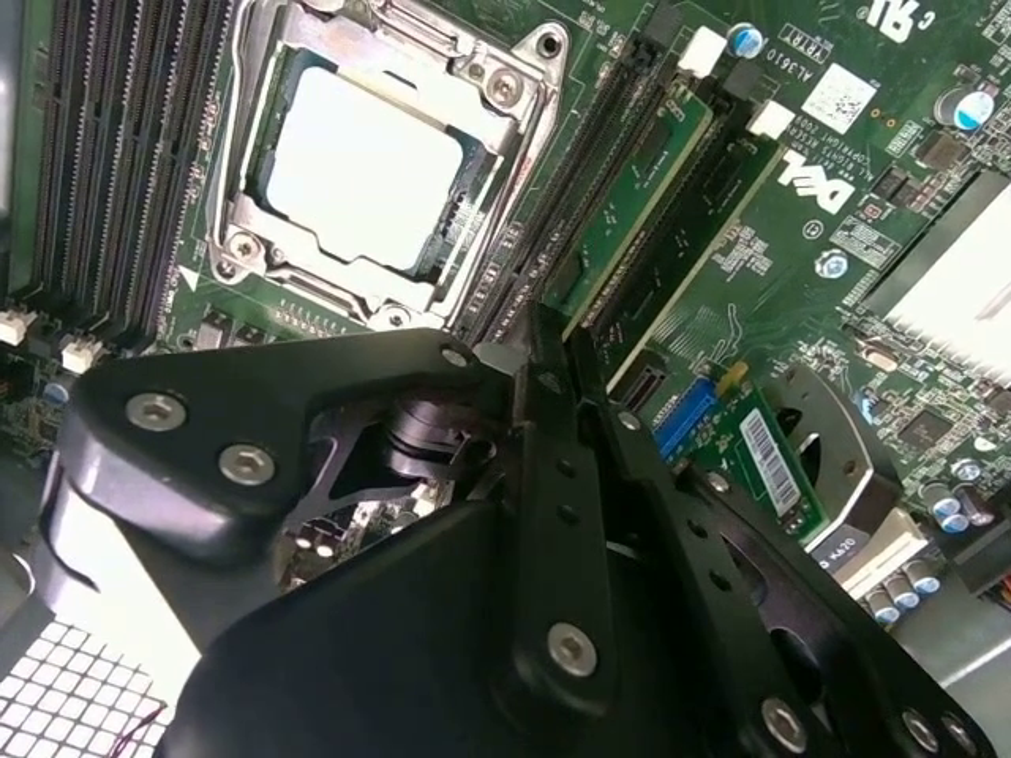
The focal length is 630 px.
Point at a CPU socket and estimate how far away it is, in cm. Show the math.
Pixel: (387, 138)
Endpoints: (225, 139), (524, 184)
Size in pixels = sqrt((524 - 225)^2 + (184 - 139)^2) = 302 px
True size: about 7.7 cm
Depth = focal length * true size / size in pixels = 630 * 7.7 / 302 = 16.1 cm
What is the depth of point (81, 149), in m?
0.166
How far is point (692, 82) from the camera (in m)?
0.140
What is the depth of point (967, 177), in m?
0.153
